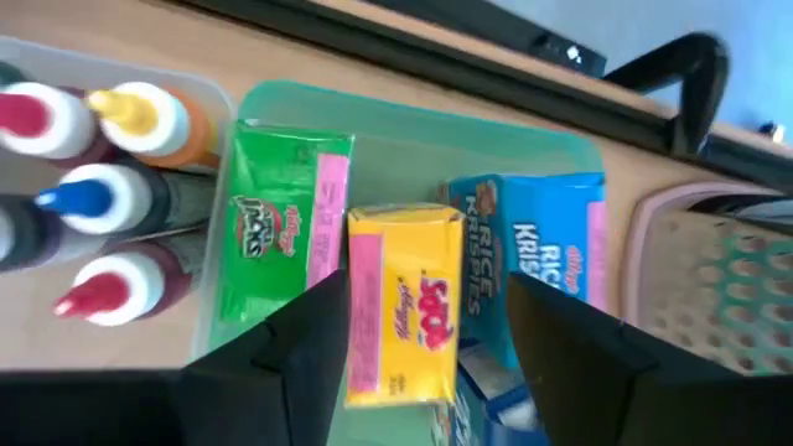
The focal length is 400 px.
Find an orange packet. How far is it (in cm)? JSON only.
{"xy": [405, 237], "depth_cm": 13.9}
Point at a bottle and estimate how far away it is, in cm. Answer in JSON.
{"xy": [139, 279], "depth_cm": 15.6}
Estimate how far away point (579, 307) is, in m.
0.082
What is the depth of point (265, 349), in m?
0.064
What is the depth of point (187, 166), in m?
0.187
